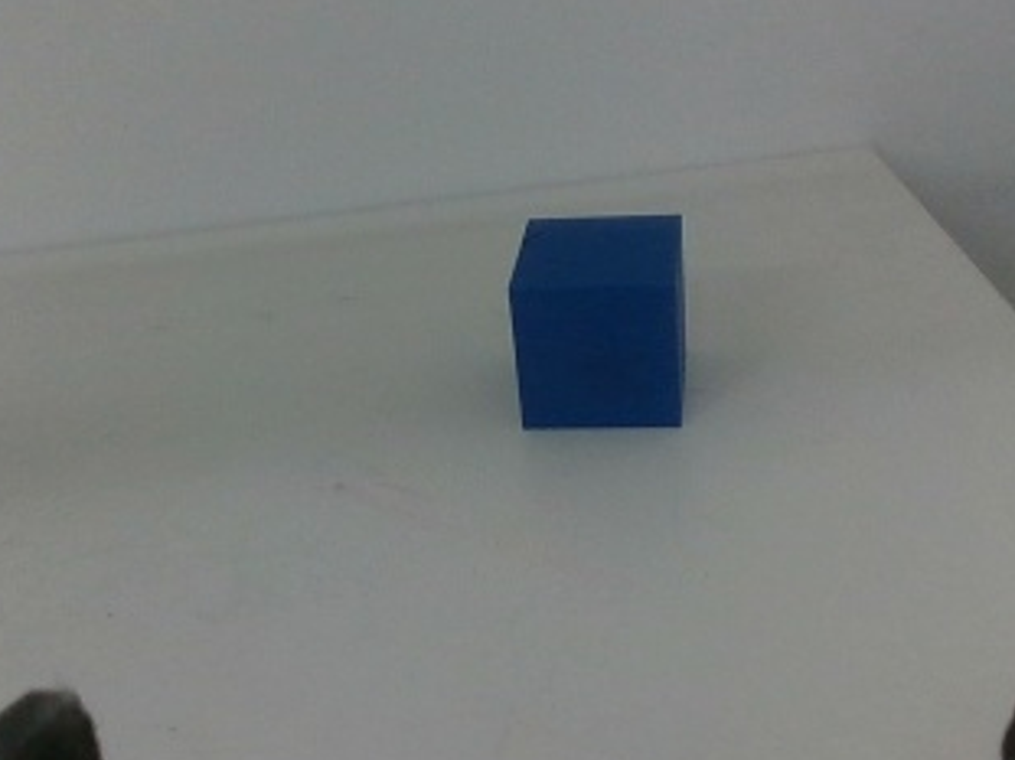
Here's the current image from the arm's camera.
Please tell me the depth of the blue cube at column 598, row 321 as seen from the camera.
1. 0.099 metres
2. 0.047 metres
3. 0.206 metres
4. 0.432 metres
4
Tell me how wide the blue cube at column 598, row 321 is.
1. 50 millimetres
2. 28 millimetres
1
